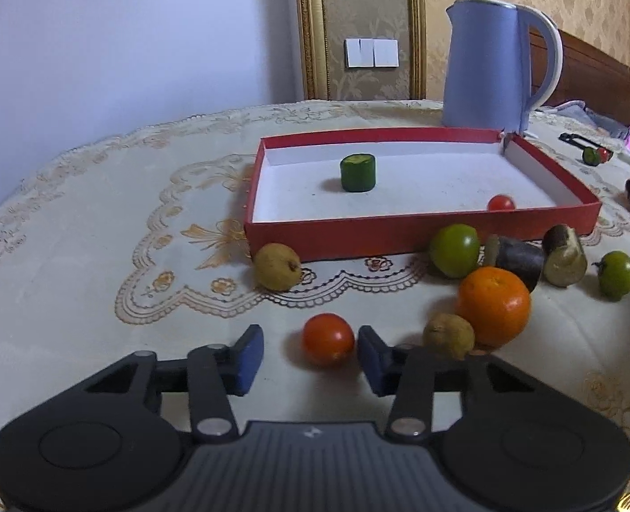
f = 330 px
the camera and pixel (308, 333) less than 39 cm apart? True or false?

true

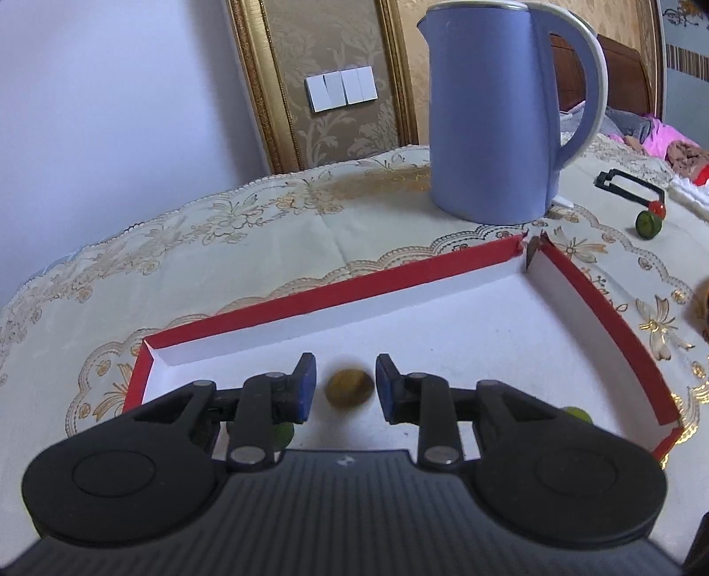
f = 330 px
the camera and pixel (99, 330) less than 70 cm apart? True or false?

true

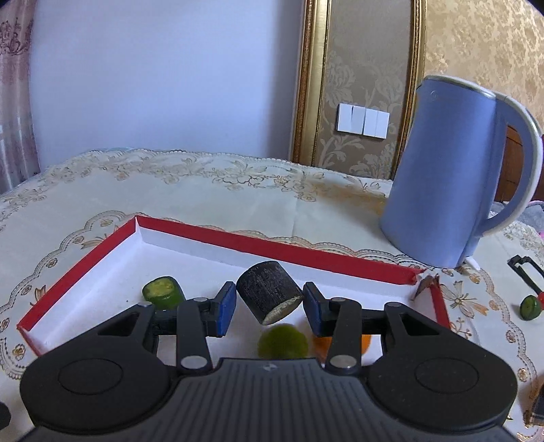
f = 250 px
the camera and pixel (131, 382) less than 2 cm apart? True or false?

false

